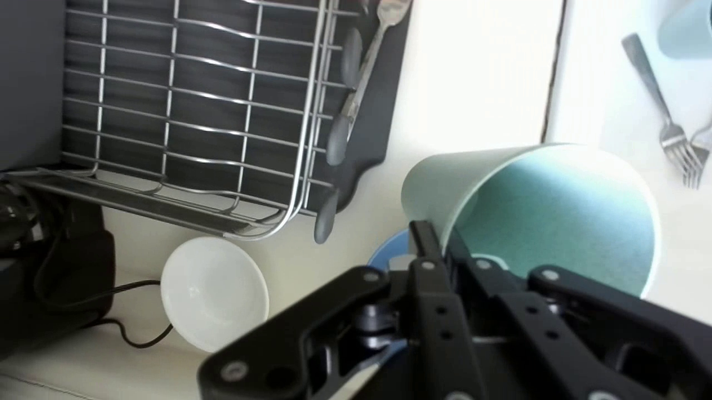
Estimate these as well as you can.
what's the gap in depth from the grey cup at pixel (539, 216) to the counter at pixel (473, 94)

0.173 meters

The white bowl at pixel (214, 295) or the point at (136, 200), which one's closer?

the point at (136, 200)

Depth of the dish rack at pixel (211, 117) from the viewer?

0.427 meters

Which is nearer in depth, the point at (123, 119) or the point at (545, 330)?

the point at (545, 330)

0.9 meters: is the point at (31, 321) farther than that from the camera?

no

